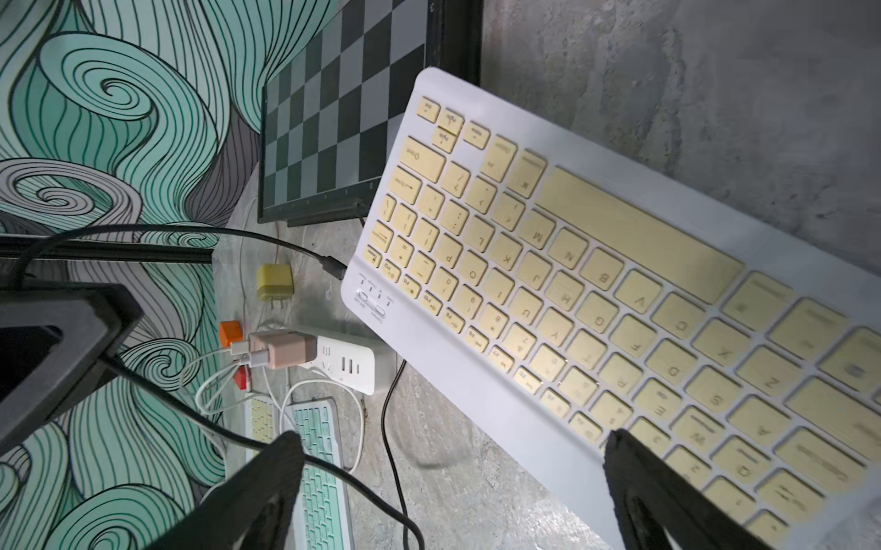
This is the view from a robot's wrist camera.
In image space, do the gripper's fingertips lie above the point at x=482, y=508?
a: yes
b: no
a
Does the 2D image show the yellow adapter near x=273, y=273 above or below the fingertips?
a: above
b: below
a
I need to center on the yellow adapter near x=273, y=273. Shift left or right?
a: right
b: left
b
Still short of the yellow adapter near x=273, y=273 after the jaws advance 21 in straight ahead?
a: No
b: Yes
a
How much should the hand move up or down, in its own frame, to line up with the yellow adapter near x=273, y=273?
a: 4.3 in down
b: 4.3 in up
a
